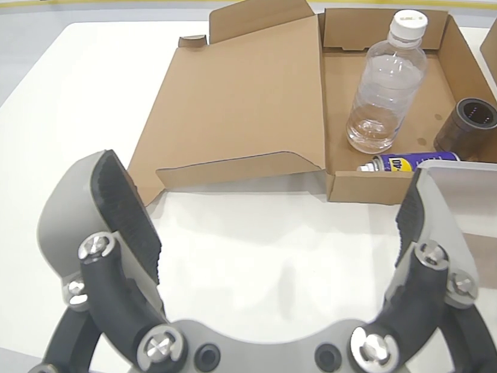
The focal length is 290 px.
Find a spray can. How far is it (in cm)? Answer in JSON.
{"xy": [405, 162], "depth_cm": 33.0}
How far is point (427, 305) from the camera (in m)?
0.069
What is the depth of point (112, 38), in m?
0.594
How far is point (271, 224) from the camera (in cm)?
34.7
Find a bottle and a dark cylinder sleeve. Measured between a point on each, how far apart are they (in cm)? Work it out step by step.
Bottle: at (397, 63), depth ≈ 27.9 cm
Dark cylinder sleeve: at (472, 118), depth ≈ 35.2 cm
Offset across the image ≈ 13.7 cm
Depth offset = 35.2 − 27.9 = 7.3 cm
Straight-line distance = √(offset across the image² + depth offset²) = √(13.7² + 7.3²) = 15.5 cm
